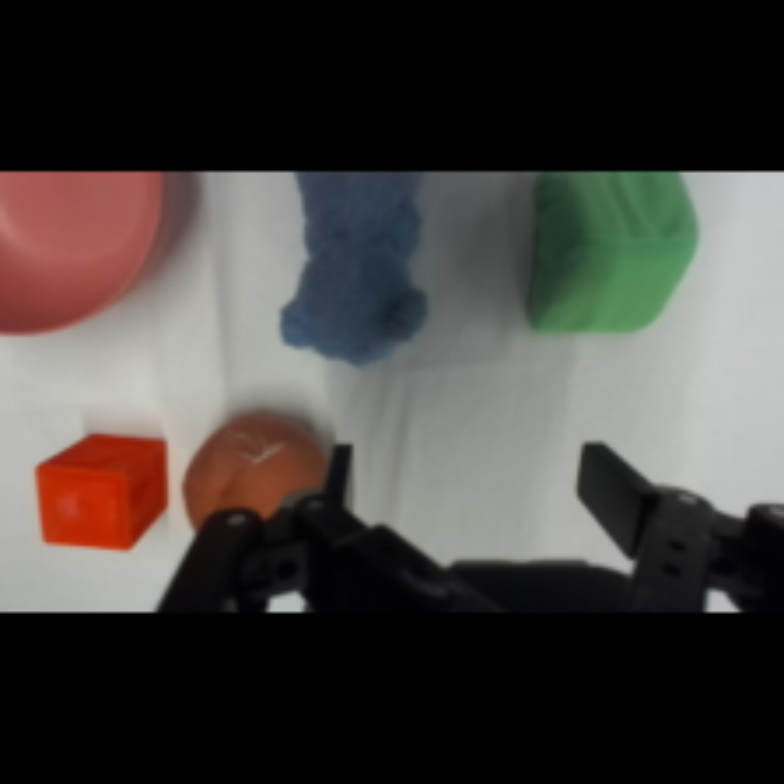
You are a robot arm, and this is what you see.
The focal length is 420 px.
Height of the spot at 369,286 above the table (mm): 68
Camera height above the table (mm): 280
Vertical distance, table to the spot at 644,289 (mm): 48
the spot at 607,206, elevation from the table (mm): 39
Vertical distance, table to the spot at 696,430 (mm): 0
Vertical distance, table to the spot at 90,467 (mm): 38
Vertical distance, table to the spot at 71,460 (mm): 34
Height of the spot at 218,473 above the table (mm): 53
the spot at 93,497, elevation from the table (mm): 44
